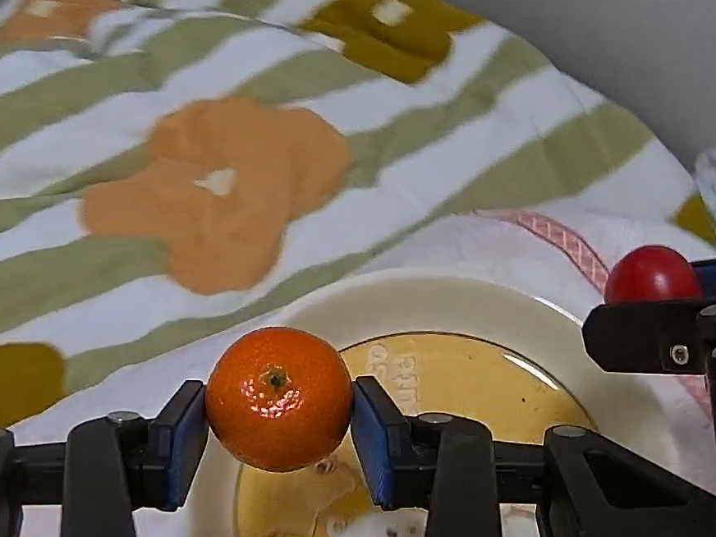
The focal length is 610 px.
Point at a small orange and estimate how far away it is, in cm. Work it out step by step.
Position in the image: (281, 387)
Opposite edges: (210, 376), (348, 422)
Apparent size = √((348 - 210)² + (422 - 376)²) = 145 px
Actual size ≈ 3.5 cm
Distance = focal length · actual size / apparent size = 610 · 3.5 / 145 = 14.7 cm
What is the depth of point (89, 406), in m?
0.304
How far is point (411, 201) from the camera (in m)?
0.607
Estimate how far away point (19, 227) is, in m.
0.603
